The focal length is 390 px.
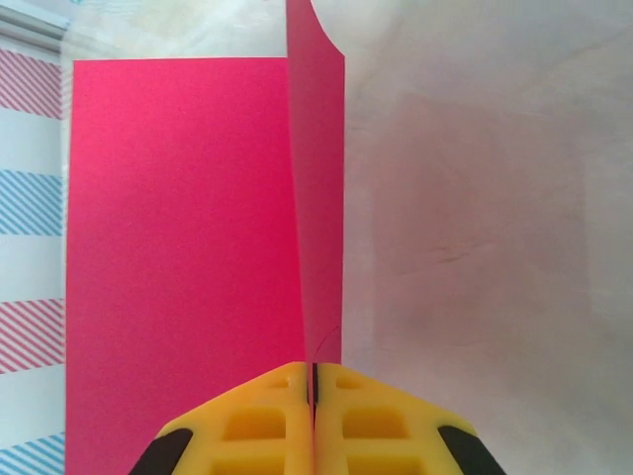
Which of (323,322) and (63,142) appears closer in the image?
(323,322)

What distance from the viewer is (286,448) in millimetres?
57

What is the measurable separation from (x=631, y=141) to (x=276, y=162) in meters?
0.102

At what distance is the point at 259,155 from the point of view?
0.453 ft

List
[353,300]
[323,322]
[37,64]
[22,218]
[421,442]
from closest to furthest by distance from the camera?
[421,442]
[323,322]
[353,300]
[22,218]
[37,64]

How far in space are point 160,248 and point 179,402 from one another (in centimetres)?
5.4

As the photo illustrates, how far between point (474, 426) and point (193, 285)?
10.3 cm

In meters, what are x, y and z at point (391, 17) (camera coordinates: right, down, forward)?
(0.031, -0.085, 0.147)

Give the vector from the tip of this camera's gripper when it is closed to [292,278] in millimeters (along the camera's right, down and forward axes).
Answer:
(-7, -21, 44)

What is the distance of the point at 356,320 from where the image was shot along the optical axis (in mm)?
155

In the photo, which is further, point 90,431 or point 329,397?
point 90,431

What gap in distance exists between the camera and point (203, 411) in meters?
0.068

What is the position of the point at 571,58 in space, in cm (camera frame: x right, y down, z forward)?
(7.1, -4.9, 10.5)

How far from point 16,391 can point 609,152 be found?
61.2 centimetres

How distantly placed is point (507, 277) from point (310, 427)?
81mm

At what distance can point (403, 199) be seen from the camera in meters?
0.142

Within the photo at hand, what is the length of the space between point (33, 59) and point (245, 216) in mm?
597

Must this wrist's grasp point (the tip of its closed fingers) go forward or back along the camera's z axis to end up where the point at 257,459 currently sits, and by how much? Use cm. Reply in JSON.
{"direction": "back", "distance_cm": 3.6}

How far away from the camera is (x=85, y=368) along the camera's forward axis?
0.438 ft

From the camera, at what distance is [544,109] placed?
0.110m

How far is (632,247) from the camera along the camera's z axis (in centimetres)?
9.5

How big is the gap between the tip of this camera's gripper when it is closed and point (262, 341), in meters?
0.046

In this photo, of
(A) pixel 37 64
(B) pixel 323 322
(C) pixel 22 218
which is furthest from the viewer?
(A) pixel 37 64

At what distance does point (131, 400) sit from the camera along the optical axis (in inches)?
5.29

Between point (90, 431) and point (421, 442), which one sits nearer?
point (421, 442)

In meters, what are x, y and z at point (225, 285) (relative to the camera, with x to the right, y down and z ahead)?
(-0.030, 0.016, 0.136)

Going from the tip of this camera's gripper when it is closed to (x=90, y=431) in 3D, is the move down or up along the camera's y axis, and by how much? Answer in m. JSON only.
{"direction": "down", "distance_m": 0.032}
